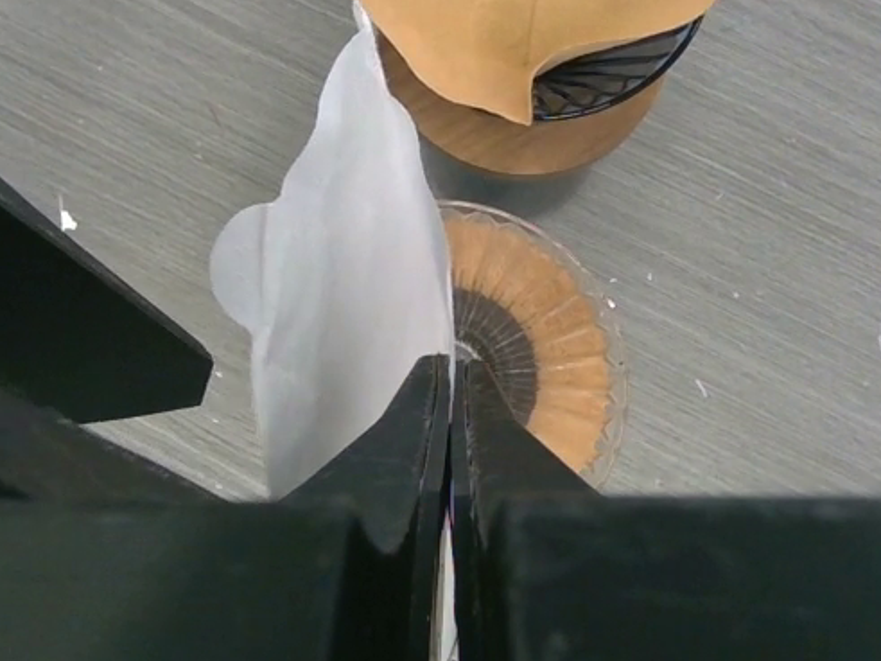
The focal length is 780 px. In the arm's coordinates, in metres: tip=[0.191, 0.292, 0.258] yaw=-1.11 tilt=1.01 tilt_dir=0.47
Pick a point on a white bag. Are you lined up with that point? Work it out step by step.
White bag: at (329, 259)
Spot straight below the gripper: (468, 383)
Error right in the image: about -0.023 m
Error up in the image: about 0.023 m
Image right, in the arm's axes = (cos(yaw), sin(yaw)) = (cos(-1.11), sin(-1.11)) = (0.445, -0.896)
Image up, in the arm's axes = (-sin(yaw), cos(yaw)) = (0.896, 0.445)
Move = error right * image right + error up * image up = -0.023 * (0.445, -0.896) + 0.023 * (0.896, 0.445) = (0.010, 0.031) m
New position = tip + move = (0.191, 0.292) + (0.010, 0.031) = (0.201, 0.323) m
Distance to move = sqrt(0.010^2 + 0.031^2) = 0.033 m
Lined up (within 0.02 m)? 0.033 >= 0.02, so no
